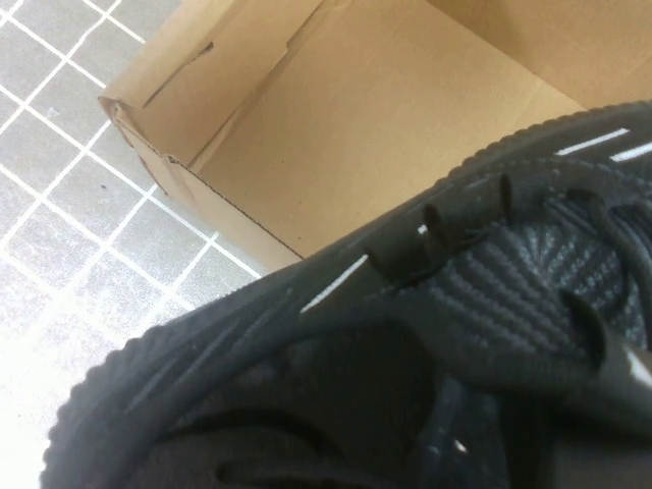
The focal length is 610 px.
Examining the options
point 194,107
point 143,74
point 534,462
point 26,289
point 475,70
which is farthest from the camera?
point 475,70

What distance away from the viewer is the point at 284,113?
1.262ft

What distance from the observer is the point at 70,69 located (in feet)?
1.28

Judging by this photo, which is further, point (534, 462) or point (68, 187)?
point (68, 187)

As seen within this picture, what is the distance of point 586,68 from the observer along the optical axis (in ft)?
1.20

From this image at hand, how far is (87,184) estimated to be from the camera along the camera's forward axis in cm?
37.7

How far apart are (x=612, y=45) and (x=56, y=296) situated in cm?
34.5

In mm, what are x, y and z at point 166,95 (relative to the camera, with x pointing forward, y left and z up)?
(279, 68, 71)

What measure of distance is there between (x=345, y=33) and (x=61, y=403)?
0.28 m

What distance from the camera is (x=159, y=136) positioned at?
0.986ft

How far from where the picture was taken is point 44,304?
0.36 meters

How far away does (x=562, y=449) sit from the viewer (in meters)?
0.07

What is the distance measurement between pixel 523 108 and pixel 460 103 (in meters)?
0.04

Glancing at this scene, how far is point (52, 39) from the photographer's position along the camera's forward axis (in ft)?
1.30

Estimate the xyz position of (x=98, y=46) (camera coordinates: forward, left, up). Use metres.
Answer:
(0.396, 0.140, 0.132)

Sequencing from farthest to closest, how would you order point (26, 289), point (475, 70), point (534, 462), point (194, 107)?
1. point (475, 70)
2. point (26, 289)
3. point (194, 107)
4. point (534, 462)

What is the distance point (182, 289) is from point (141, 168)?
8.1 cm

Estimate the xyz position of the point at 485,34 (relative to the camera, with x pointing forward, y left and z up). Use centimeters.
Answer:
(39.4, -10.7, 13.9)

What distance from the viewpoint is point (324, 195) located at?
0.38 metres

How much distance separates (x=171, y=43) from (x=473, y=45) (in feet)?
0.71

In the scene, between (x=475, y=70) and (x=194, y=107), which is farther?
(x=475, y=70)

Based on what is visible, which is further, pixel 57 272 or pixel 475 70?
pixel 475 70

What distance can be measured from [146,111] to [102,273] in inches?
5.25
